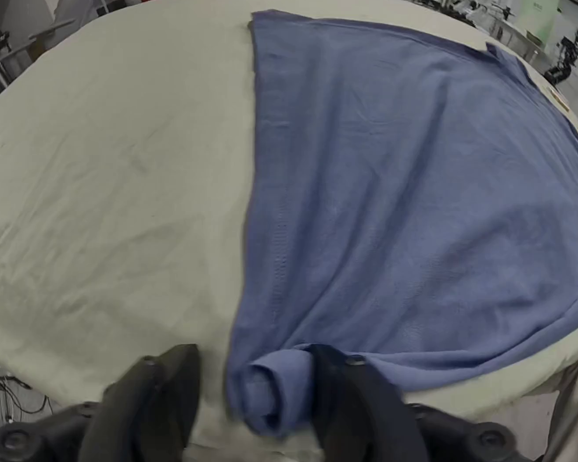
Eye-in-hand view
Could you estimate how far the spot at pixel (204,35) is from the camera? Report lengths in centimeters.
26.1
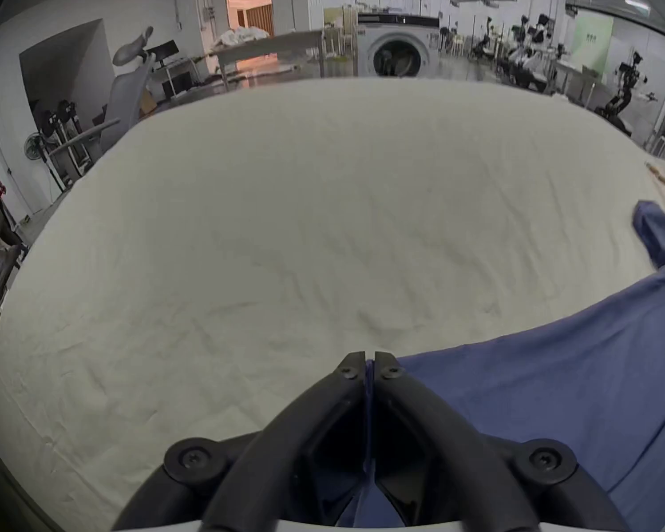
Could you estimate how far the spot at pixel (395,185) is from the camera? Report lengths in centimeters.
27.7
